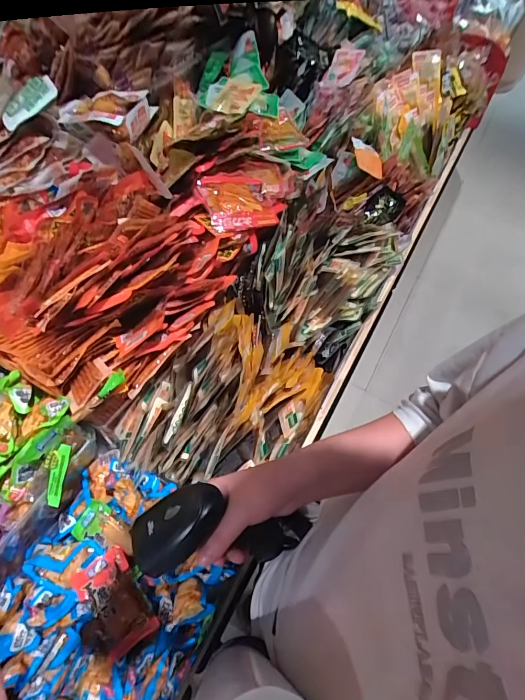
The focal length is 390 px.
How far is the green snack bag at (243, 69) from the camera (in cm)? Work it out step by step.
Edge pixels: (244, 33), (244, 114)
True span ≈ 16.8 cm
Span in pixels = 114 - 33 = 81 px
Distance from the camera = focal length · true span / span in pixels = 390 · 16.8 / 81 = 80.9 cm
